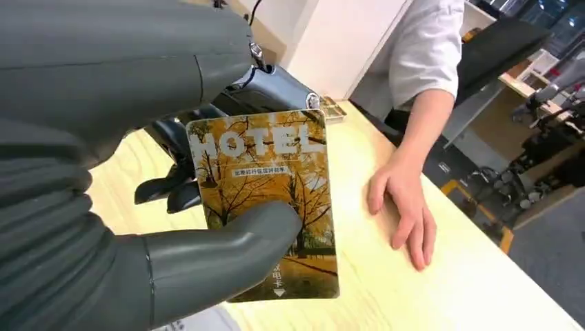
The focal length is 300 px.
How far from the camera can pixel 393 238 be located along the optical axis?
35.3 cm

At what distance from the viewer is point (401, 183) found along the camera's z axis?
388 millimetres

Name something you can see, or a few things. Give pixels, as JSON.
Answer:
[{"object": "card", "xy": [265, 200]}]

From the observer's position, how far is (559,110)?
158.6 cm

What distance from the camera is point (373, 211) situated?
37.4 centimetres

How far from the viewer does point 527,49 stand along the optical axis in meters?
0.582

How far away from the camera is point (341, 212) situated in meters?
0.353
